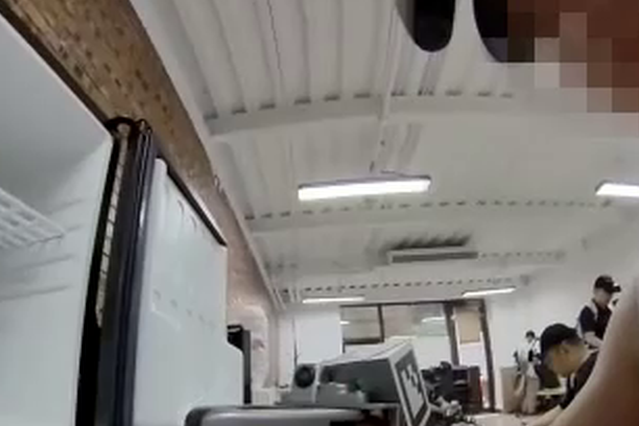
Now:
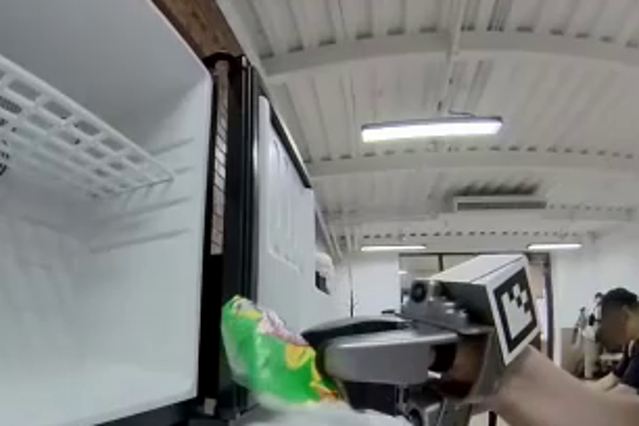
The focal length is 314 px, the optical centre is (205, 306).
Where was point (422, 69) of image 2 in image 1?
[357, 133]
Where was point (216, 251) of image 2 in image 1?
[98, 308]
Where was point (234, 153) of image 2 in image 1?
[123, 214]
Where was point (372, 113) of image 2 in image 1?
[309, 173]
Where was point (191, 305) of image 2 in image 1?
[70, 360]
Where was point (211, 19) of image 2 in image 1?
[154, 79]
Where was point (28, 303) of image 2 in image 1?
out of view
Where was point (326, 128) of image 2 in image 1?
[267, 186]
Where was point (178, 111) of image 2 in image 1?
[75, 172]
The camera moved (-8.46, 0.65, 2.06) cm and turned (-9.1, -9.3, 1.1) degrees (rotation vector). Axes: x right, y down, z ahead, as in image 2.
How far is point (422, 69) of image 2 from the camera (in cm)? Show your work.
Match in image 1: (357, 133)
Lens distortion: too large to triangulate
Depth ~ 167.8 cm
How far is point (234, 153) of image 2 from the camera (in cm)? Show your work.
Match in image 1: (123, 214)
Lens distortion: too large to triangulate
Depth ~ 36.5 cm
